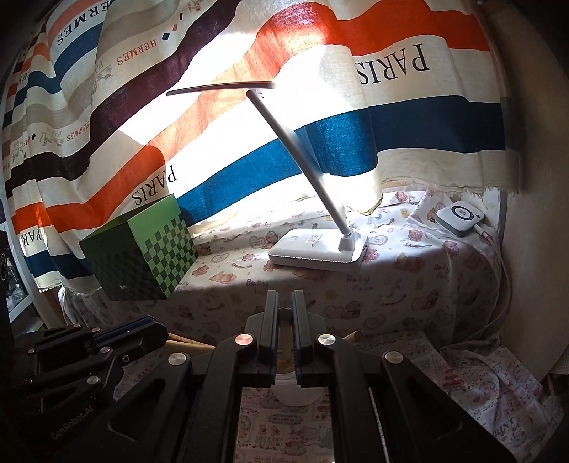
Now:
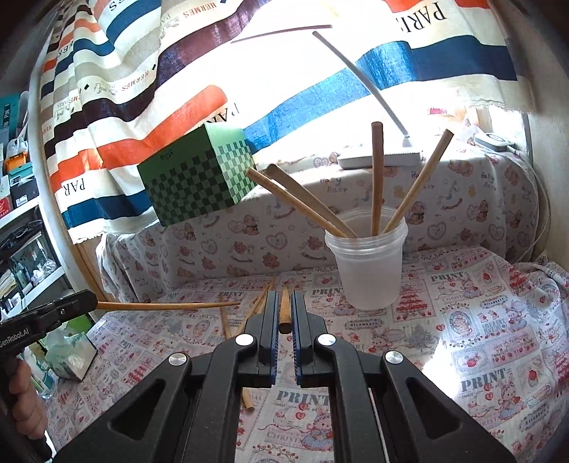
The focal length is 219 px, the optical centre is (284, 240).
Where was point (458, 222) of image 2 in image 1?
[400, 314]
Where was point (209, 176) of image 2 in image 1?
[140, 271]
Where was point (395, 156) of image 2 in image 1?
[328, 263]
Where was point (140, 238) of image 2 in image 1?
[93, 299]
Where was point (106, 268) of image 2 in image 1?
[68, 316]
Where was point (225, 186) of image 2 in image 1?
[156, 283]
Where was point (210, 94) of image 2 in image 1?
[145, 157]
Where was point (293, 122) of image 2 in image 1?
[228, 196]
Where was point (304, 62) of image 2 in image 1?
[241, 125]
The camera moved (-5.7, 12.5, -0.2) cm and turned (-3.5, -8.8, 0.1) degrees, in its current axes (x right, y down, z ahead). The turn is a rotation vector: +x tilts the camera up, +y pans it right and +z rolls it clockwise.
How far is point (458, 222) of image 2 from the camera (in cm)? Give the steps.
Same point in image 1: (400, 314)
Lens distortion: too large to triangulate
Depth by eye ≈ 26.6 cm
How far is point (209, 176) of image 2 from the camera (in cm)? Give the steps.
Same point in image 1: (140, 271)
Lens distortion: too large to triangulate
Depth by eye ≈ 30.5 cm
